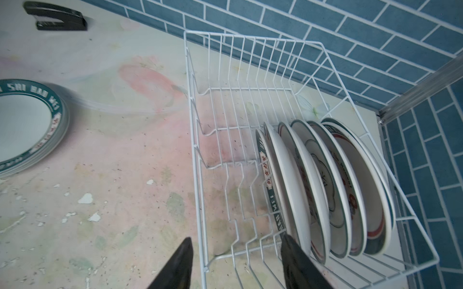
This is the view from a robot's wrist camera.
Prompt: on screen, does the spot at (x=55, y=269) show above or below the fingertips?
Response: The spot at (x=55, y=269) appears below the fingertips in the photo.

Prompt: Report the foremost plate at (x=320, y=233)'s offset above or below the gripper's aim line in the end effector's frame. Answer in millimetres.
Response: The gripper's vertical error to the foremost plate at (x=320, y=233), expressed in its own frame, is 72 mm down.

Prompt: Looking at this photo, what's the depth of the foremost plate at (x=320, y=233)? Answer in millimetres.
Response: About 184 mm from the camera.

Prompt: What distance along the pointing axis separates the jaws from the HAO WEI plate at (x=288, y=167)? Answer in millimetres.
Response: About 94 mm along the axis.

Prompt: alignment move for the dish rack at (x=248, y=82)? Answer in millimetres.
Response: You'd go 44 mm to the right and 42 mm up.

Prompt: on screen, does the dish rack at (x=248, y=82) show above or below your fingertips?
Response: In the photo, the dish rack at (x=248, y=82) is above the fingertips.

